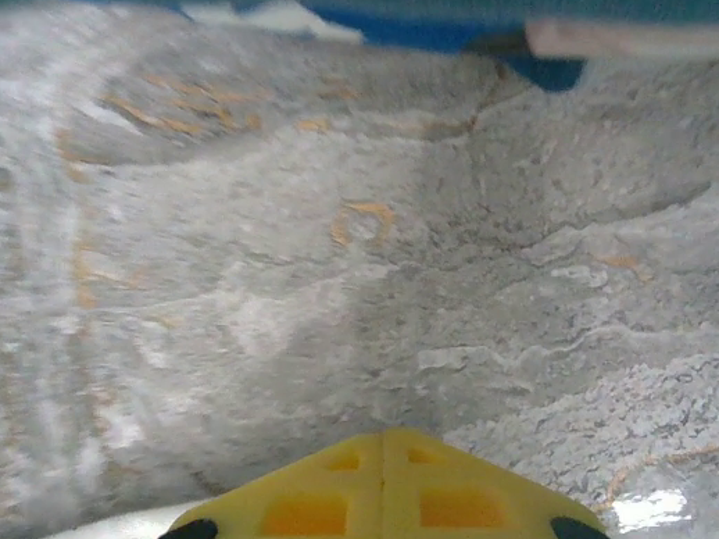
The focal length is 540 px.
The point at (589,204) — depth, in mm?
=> 112mm
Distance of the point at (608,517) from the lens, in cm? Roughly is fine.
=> 13cm
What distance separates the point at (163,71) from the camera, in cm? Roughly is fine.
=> 12cm
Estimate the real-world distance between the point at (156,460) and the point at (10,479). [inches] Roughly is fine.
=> 2in
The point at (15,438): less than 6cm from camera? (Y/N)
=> N
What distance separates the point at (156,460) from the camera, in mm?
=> 149mm
